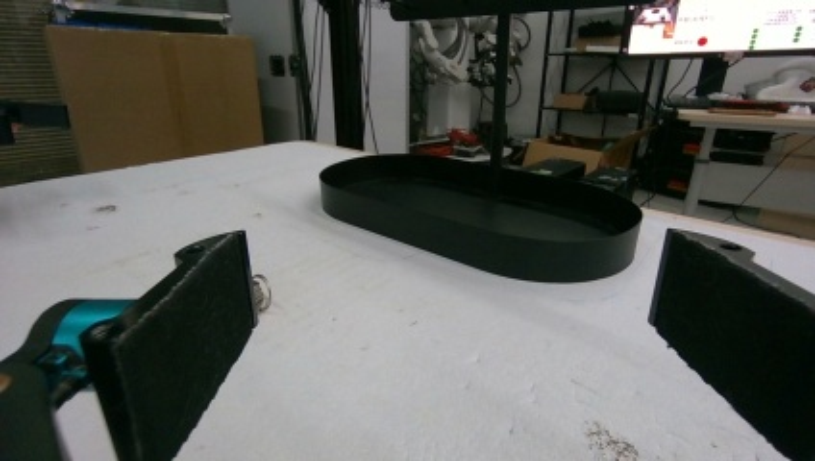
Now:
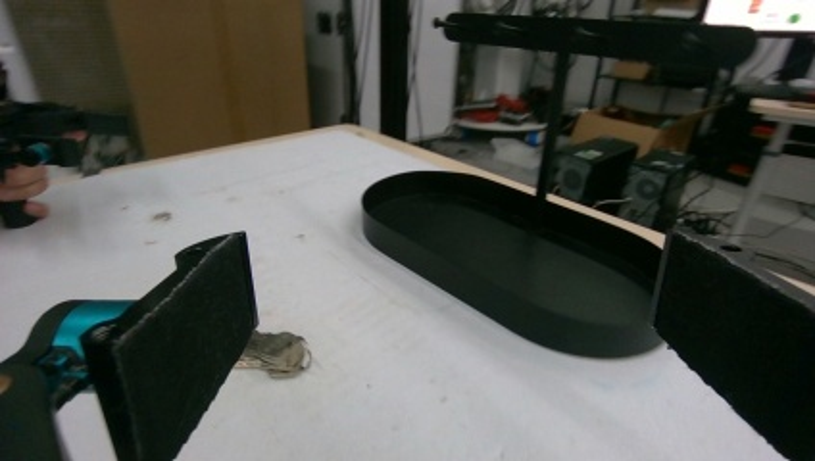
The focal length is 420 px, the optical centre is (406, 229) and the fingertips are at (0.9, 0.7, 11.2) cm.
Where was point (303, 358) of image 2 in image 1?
[261, 301]
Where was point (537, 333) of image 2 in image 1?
[504, 267]
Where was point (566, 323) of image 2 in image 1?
[531, 248]
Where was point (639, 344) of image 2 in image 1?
[605, 267]
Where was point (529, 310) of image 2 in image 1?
[494, 242]
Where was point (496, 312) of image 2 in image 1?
[463, 254]
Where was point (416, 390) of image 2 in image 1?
[384, 318]
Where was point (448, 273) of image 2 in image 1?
[411, 224]
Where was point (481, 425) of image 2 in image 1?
[454, 339]
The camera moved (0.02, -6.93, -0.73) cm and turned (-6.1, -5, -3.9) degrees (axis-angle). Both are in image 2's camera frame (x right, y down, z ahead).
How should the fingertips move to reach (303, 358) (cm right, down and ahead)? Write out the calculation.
In image 1: (261, 301)
Lens distortion: small
Without the rotation = (261, 301) rotated by (6.1, 5, 3.9) degrees = (299, 246)
Disparity in y = 246 - 358 = -112 px
Pixels from centre = 246 - 229 = 17 px
Depth = (focal length × move down - pixels from centre × move ahead) / disparity = (420 × (-6.93) - 17 × (-0.73)) / (-112) = (-2910.6 - (-12.41)) / (-112) = -2898.19 / (-112) = 25.9 cm
Right of the camera = (x - centre x) × depth / focal length = (303 - 406) × 25.9 / 420 = -6.4 cm
Down from the camera = (y - centre y) × depth / focal length = (358 - 229) × 25.9 / 420 = 8.0 cm
Offset = (right, down, depth) - fingertips = (-6.4, 8.0, 25.9) - (0.9, 0.7, 11.2) = (-7.3, 7.3, 14.7) cm
Between the fingers? no
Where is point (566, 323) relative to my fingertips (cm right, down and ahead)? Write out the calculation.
In image 1: (531, 248)
Lens distortion: small
Without the rotation = (531, 248) rotated by (6.1, 5, 3.9) degrees = (572, 213)
Disparity in y = 213 - 323 = -110 px
Pixels from centre = 213 - 229 = -16 px
Depth = (focal length × move down - pixels from centre × move ahead) / disparity = (420 × (-6.93) - (-16) × (-0.73)) / (-110) = (-2910.6 - 11.68) / (-110) = -2922.28 / (-110) = 26.6 cm
Right of the camera = (x - centre x) × depth / focal length = (566 - 406) × 26.6 / 420 = 10.1 cm
Down from the camera = (y - centre y) × depth / focal length = (323 - 229) × 26.6 / 420 = 6.0 cm
Offset = (right, down, depth) - fingertips = (10.1, 6.0, 26.6) - (0.9, 0.7, 11.2) = (9.2, 5.3, 15.4) cm
Between the fingers? no
